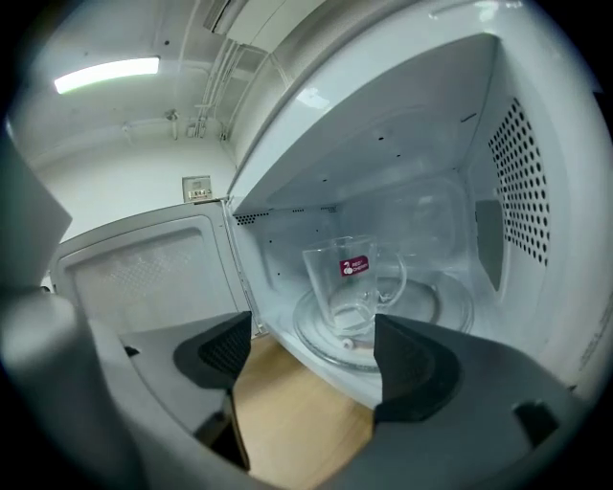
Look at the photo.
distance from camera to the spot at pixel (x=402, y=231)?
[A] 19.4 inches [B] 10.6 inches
B
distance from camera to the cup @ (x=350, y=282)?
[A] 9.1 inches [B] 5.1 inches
B
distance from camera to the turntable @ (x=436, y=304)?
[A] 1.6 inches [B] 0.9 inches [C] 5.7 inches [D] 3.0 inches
C
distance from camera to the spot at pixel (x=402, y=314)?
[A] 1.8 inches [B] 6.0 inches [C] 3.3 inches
B
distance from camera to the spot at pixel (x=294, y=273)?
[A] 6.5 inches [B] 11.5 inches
B
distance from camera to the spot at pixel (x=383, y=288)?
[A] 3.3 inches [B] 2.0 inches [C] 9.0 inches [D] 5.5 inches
C
